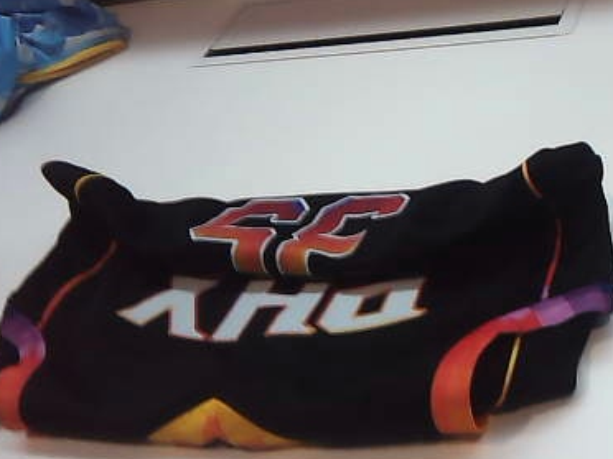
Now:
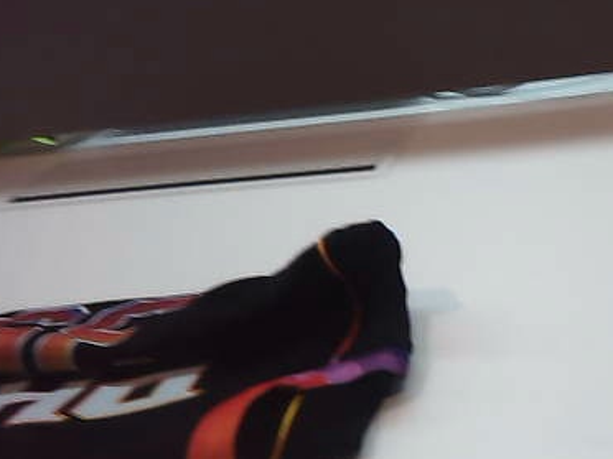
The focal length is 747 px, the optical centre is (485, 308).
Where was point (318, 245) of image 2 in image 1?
[522, 168]
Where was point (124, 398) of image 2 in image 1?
[358, 311]
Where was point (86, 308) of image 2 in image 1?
[305, 201]
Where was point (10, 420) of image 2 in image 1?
[268, 329]
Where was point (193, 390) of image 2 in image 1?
[418, 309]
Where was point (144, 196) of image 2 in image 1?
[331, 54]
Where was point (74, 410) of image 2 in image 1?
[319, 321]
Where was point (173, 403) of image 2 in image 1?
[403, 323]
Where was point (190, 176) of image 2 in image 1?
[371, 28]
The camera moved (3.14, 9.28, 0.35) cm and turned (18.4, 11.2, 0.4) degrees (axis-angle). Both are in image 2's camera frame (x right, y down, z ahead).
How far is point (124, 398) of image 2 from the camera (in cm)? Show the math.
Same point in image 1: (358, 311)
Lens distortion: small
Corrected for the turn = (358, 311) rotated by (-18.4, -11.2, -0.4) degrees = (188, 570)
Parallax in y = 570 - 398 = 172 px
Pixels from centre = 570 - 308 = 262 px
Depth = (focal length × move down - pixels from centre × move ahead) / parallax = (747 × 9.28 - 262 × 0.35) / 172 = (6932.16 - 91.7) / 172 = 6840.46 / 172 = 39.8 cm
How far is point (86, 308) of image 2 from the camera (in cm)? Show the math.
Same point in image 1: (305, 201)
Lens distortion: small
Corrected for the turn = (305, 201) rotated by (-18.4, -11.2, -0.4) degrees = (138, 447)
Parallax in y = 447 - 308 = 139 px
Pixels from centre = 447 - 308 = 139 px
Depth = (focal length × move down - pixels from centre × move ahead) / parallax = (747 × 9.28 - 139 × 0.35) / 139 = (6932.16 - 48.65) / 139 = 6883.51 / 139 = 49.5 cm
